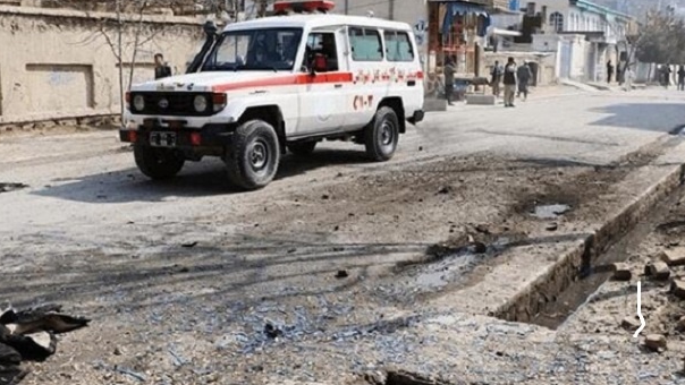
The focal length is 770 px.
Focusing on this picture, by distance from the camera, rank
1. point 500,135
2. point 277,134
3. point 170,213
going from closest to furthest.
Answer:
point 170,213 < point 277,134 < point 500,135

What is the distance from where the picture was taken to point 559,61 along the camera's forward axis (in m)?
52.2

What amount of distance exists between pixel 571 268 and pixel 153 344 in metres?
3.73

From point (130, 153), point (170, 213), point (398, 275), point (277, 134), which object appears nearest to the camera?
point (398, 275)

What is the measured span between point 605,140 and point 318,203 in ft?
27.1

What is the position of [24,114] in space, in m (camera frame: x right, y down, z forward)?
(-6.58, -1.61, 16.12)

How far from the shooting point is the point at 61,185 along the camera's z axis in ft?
32.3

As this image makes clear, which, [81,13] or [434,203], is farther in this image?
[81,13]

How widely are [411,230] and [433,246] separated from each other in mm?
606

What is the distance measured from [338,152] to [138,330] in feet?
28.5

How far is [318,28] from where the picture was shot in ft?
33.6

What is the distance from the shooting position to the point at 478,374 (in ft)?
12.6

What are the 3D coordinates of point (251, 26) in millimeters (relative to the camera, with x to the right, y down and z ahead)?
(-1247, -2272, 10466)

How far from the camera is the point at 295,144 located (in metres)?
11.2

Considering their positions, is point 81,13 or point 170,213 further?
point 81,13

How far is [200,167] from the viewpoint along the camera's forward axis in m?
11.4

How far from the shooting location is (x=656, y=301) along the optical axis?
5.33 meters

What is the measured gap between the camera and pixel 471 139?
587 inches

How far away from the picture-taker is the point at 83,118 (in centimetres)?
1747

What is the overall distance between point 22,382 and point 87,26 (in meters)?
14.8

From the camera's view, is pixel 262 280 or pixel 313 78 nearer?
pixel 262 280

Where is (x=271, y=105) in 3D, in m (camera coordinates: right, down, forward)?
(-0.88, -1.08, 9.50)

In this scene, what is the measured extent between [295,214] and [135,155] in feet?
10.1
